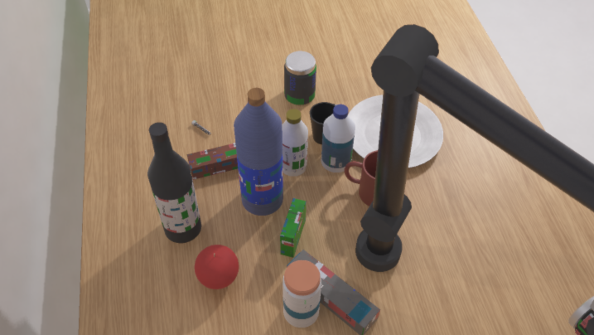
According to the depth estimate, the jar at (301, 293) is 0.998 m from the camera.
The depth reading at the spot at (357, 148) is 1.344 m.
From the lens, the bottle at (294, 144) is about 1.232 m away.
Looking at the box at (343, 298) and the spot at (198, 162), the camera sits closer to the box at (343, 298).
